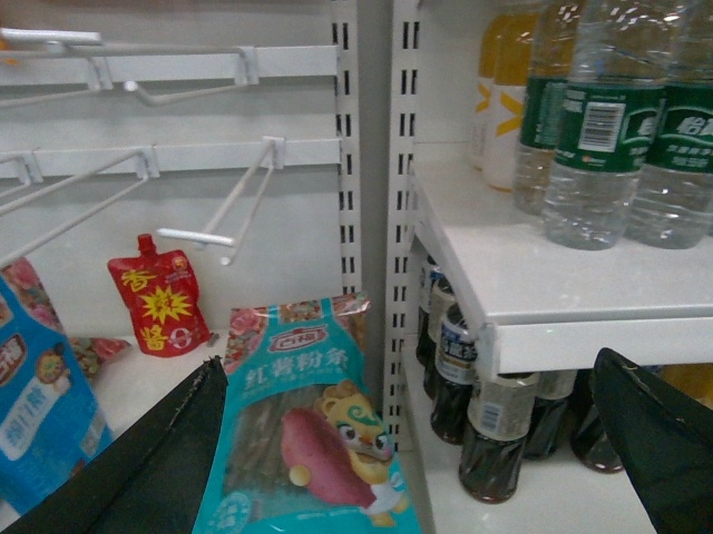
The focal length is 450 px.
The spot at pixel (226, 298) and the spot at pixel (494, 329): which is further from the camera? The spot at pixel (226, 298).
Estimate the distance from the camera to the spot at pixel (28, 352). 379 mm.
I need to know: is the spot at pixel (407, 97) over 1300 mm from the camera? Nope.
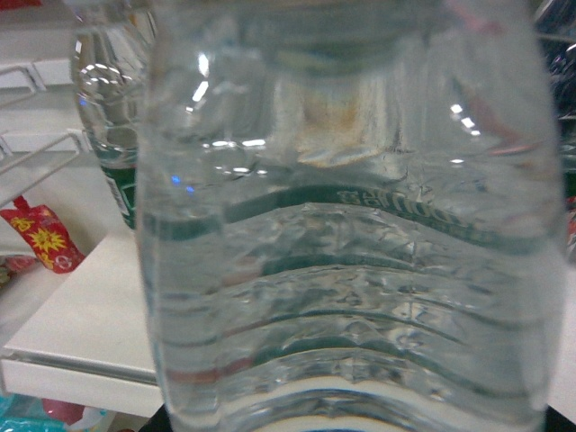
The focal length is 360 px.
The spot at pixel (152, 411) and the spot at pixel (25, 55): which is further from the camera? The spot at pixel (25, 55).
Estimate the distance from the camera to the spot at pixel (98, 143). 236 mm.
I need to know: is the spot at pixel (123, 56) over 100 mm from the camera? Yep.
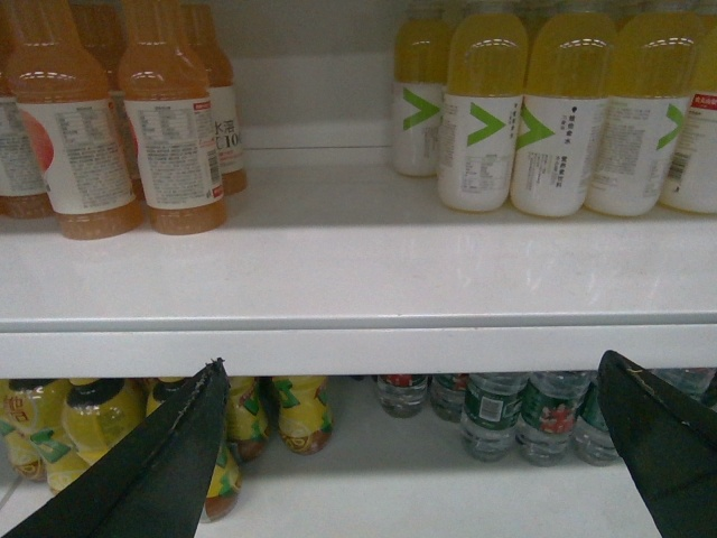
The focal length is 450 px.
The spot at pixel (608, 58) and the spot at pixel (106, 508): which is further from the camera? The spot at pixel (608, 58).
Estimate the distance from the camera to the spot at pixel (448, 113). 382 mm.
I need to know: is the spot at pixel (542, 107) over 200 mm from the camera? Yep.
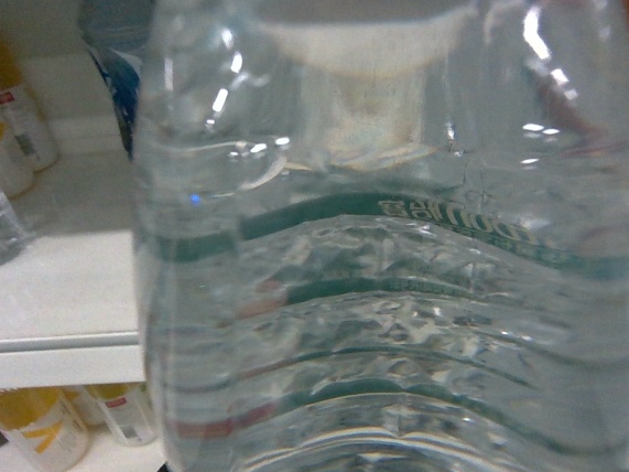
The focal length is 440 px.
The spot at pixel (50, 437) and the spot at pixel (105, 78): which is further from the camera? The spot at pixel (50, 437).
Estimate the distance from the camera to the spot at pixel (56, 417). 506 mm.
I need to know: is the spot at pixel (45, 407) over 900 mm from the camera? Nope.
